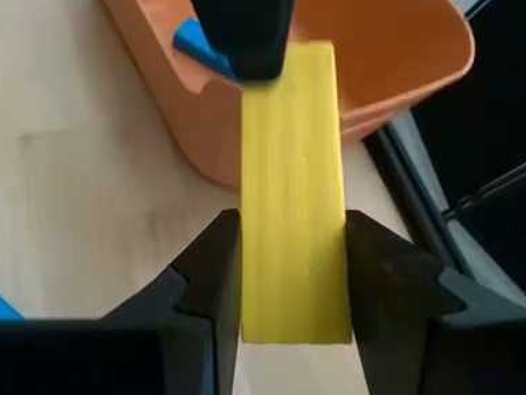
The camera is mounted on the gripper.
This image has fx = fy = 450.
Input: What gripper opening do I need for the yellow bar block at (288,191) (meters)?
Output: Maybe 0.024 meters.
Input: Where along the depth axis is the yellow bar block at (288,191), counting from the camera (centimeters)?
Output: It's 10.3 centimeters away.
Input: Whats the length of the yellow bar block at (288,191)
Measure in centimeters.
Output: Somewhere around 6.9 centimeters.
